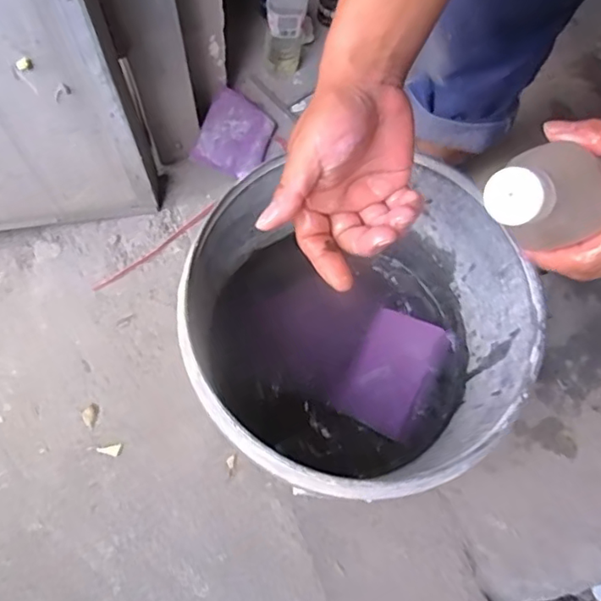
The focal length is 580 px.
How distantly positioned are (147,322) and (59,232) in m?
0.237

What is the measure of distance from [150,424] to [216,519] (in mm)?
158

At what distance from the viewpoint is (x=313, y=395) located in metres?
0.666

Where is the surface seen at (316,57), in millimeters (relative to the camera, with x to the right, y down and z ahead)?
(28, -457, 1050)

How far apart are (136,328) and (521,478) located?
58.0cm

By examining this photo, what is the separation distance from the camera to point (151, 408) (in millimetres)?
836

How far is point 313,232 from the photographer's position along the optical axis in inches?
15.38

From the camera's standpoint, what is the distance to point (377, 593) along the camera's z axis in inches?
29.86

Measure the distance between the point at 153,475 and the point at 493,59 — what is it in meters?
0.674

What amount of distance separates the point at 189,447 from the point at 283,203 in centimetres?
54.2

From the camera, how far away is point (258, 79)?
40.19 inches

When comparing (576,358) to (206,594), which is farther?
(576,358)

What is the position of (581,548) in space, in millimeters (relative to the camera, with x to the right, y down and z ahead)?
(358, 315, 799)

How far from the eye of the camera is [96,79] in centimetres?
63.1

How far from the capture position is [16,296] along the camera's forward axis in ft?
3.031

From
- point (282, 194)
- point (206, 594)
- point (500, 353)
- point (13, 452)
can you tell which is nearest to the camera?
point (282, 194)

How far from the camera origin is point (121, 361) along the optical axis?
0.858 meters

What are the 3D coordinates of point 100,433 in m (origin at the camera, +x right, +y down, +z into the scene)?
(-0.289, 0.188, 0.836)

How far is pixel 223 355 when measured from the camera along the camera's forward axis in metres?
0.699

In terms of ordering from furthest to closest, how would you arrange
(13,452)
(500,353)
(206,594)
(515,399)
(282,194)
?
(13,452) > (206,594) > (500,353) > (515,399) > (282,194)

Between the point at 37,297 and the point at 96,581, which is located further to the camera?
the point at 37,297

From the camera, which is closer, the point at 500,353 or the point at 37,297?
the point at 500,353

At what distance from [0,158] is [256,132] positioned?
1.315 feet
